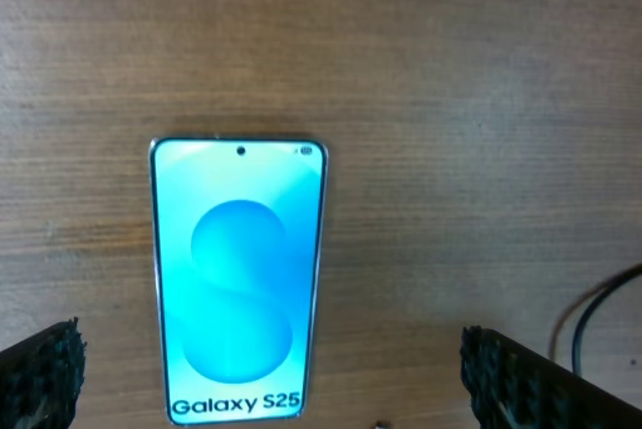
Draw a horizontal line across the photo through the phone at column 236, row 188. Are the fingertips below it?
yes

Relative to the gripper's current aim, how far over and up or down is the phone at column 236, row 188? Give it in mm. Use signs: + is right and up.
[-17, +5]

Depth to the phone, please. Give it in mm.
167

